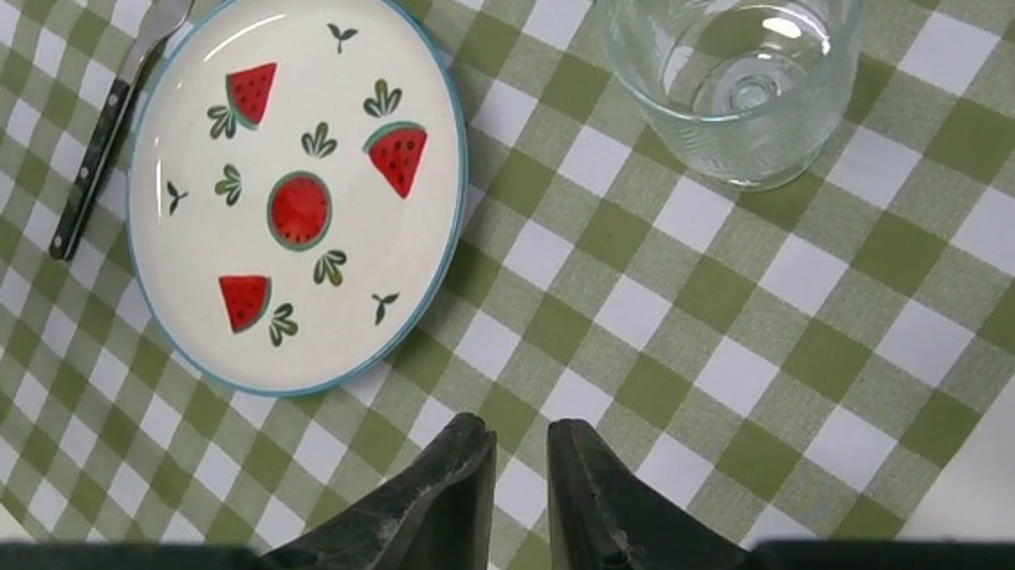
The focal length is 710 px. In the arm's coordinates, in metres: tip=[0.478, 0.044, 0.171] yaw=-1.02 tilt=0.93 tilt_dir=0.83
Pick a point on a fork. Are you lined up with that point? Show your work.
Fork: at (168, 13)
Going straight down, the gripper lands at: (657, 390)
Gap right in the image ≈ -0.277 m
Gap up in the image ≈ 0.206 m
Image right, in the arm's axes = (cos(yaw), sin(yaw)) = (cos(-1.02), sin(-1.02)) = (0.523, -0.852)
Image up, in the arm's axes = (-sin(yaw), cos(yaw)) = (0.852, 0.523)
Move = gap right × image right + gap up × image up = -0.277 × (0.523, -0.852) + 0.206 × (0.852, 0.523) = (0.031, 0.344) m
Target = tip + move = (0.478, 0.044) + (0.031, 0.344) = (0.509, 0.388) m
Distance to move = √(0.031² + 0.344²) = 0.345 m
Lined up (within 0.02 m)? 0.345 ≥ 0.02, so no
